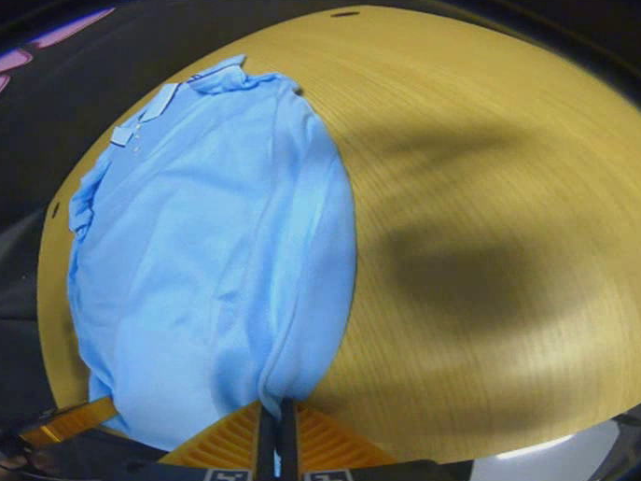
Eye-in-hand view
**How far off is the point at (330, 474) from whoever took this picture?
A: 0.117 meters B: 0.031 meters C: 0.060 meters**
C

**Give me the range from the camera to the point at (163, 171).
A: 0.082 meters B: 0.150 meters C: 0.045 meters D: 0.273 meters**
D

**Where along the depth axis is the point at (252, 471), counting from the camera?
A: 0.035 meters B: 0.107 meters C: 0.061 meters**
C

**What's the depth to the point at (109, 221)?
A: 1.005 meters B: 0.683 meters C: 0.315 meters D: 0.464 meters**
C

